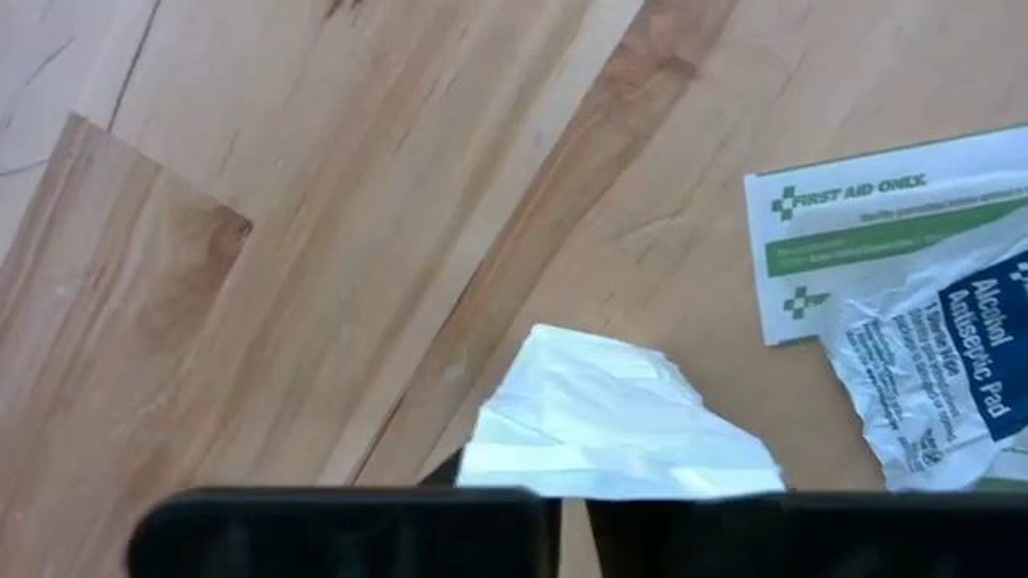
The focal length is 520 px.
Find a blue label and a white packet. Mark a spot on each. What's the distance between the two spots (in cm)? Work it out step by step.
Blue label: at (983, 299), depth ≈ 7.7 cm
White packet: at (926, 321), depth ≈ 7.8 cm
Offset in the image plane ≈ 0.8 cm
Depth offset = 7.8 - 7.7 = 0.1 cm
Straight-line distance = sqrt(offset in the image plane^2 + depth offset^2) = sqrt(0.8^2 + 0.1^2) = 0.8 cm
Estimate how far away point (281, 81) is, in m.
0.08
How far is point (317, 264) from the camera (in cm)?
8.3
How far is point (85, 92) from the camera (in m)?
0.08
